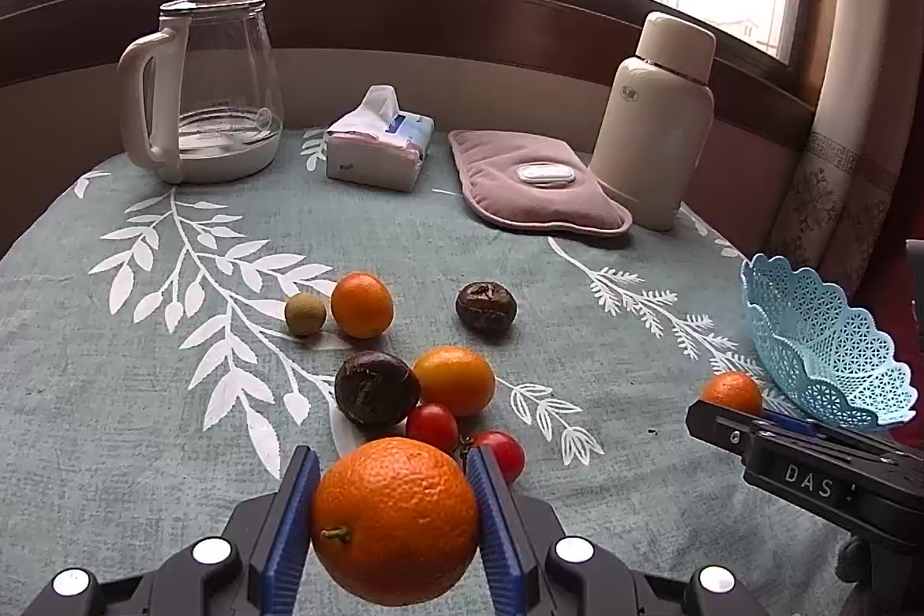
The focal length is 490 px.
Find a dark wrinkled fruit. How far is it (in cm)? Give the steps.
Position in the image: (378, 388)
Opposite edges: (334, 389), (420, 389)
Span in the image = 420 - 334 = 86 px
True span ~ 4.2 cm
Depth = focal length * true span / span in the image = 490 * 4.2 / 86 = 23.9 cm
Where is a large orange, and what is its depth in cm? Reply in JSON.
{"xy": [395, 509], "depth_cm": 9.0}
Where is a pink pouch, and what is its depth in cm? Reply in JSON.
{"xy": [522, 182], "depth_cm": 45.6}
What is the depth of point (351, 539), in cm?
9.0
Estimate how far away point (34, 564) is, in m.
0.153
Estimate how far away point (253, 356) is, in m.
0.277
